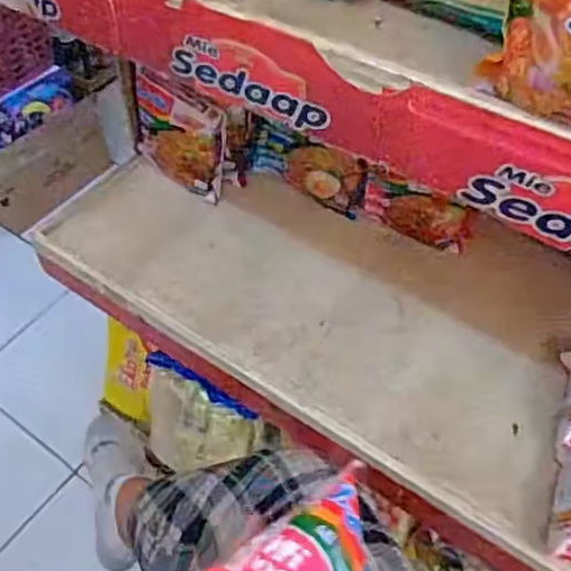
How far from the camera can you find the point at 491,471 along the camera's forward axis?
65.0 cm

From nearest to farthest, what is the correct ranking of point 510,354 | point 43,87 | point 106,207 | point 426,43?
point 426,43, point 510,354, point 106,207, point 43,87

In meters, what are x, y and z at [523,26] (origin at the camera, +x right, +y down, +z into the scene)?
(0.106, -0.116, 0.306)

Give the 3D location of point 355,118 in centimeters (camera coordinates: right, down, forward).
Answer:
(4.0, -9.5, 38.9)

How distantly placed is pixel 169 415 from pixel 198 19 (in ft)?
2.303

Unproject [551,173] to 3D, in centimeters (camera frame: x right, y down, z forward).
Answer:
(12.9, -5.5, 33.9)

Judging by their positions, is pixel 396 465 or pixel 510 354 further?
pixel 510 354

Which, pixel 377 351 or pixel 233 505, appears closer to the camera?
pixel 233 505

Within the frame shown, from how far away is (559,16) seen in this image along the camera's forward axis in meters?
0.277

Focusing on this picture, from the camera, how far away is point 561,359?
0.726 m

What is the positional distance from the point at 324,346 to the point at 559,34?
19.52 inches

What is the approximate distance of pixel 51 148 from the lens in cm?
146.9

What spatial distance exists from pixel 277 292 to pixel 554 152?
1.552ft

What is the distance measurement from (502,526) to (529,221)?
348 mm

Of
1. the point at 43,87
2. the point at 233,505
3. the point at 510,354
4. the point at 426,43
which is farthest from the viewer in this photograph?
the point at 43,87

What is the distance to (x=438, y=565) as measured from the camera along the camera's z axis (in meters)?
0.886

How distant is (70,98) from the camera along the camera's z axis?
146.3 cm

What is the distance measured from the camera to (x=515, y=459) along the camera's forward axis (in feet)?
2.168

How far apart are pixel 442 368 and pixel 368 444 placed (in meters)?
0.124

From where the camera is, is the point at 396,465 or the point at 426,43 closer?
the point at 426,43

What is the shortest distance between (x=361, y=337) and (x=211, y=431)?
0.316 metres

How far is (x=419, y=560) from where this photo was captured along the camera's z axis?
88.7cm

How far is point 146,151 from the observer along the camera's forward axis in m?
0.895
